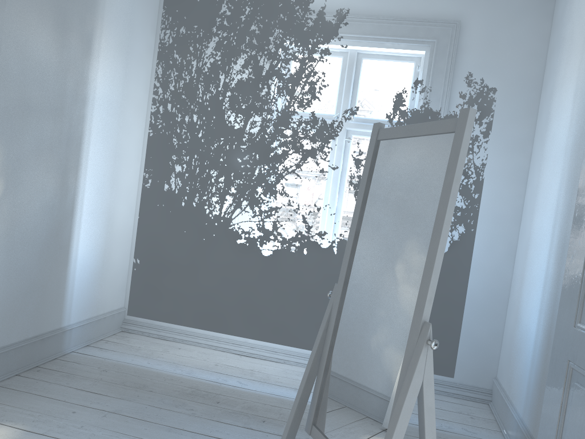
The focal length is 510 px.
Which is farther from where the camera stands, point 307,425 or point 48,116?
point 48,116

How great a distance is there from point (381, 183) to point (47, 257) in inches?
87.9

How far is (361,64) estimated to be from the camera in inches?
145

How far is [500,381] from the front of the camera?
131 inches

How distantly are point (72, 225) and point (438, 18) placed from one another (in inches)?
110

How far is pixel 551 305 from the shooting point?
252 centimetres

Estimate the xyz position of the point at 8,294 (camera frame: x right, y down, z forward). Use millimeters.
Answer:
(-1552, 356, 2765)

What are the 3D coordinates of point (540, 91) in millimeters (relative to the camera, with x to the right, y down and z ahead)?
(1636, -909, 3346)

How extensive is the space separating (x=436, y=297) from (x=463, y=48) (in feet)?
5.62

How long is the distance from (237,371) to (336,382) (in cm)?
180

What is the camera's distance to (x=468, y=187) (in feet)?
9.69

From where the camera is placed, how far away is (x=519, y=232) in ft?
11.1

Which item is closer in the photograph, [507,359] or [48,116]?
[48,116]

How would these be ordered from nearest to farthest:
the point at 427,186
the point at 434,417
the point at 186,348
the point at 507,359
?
1. the point at 434,417
2. the point at 427,186
3. the point at 507,359
4. the point at 186,348

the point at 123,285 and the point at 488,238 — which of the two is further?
the point at 123,285

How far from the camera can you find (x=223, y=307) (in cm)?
328

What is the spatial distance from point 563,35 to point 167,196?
2.63 meters

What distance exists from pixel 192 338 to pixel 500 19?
3135 millimetres

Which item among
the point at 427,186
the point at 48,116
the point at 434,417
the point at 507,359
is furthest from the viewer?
the point at 507,359

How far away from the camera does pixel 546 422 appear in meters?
1.80

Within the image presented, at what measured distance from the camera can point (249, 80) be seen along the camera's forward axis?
3.21 metres

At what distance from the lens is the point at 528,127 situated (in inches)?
133

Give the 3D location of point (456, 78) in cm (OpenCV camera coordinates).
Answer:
(112, -102, 345)
